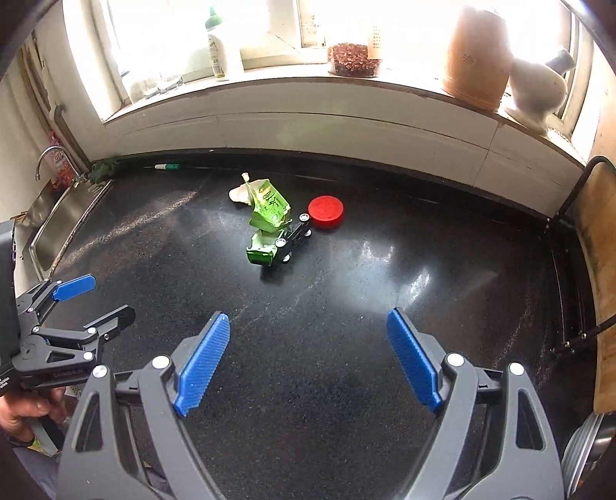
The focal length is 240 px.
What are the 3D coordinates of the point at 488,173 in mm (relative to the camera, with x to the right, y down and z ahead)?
(273, -120, 270)

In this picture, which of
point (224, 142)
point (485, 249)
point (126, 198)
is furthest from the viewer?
point (126, 198)

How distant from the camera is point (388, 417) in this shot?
0.190m

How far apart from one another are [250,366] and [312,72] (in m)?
0.388

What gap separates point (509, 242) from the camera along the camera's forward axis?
0.934 ft

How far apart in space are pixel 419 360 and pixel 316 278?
21.2cm

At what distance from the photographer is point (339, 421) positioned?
0.638 feet

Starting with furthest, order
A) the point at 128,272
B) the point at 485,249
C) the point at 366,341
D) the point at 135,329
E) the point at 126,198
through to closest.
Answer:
the point at 126,198
the point at 128,272
the point at 485,249
the point at 135,329
the point at 366,341

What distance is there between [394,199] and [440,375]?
0.321 meters

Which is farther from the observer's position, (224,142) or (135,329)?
(224,142)

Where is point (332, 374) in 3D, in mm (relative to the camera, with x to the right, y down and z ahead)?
(23, 128, 224)

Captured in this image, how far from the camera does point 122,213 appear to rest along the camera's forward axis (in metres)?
0.407

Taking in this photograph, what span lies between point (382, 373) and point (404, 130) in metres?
0.309

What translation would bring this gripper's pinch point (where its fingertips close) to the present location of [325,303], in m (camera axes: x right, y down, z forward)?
(0.017, 0.023, 0.139)

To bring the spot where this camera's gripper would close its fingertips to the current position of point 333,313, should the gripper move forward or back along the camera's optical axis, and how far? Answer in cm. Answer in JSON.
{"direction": "forward", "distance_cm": 13.2}

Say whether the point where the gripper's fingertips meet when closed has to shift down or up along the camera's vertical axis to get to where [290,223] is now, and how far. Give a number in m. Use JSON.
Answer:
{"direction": "up", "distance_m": 0.074}

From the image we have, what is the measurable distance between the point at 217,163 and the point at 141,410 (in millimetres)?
454

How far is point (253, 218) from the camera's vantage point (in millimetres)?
284

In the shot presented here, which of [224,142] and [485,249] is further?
[224,142]

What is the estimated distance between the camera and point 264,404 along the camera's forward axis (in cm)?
20.9

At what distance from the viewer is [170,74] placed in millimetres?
336

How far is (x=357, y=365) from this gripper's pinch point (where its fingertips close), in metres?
0.137

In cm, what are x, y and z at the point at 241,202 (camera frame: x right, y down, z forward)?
(-11.2, -8.2, 37.2)

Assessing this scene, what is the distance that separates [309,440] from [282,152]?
1.353ft

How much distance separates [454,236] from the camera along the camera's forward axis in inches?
11.88

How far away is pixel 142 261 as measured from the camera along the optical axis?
32.6cm

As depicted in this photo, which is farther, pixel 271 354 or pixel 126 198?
pixel 126 198
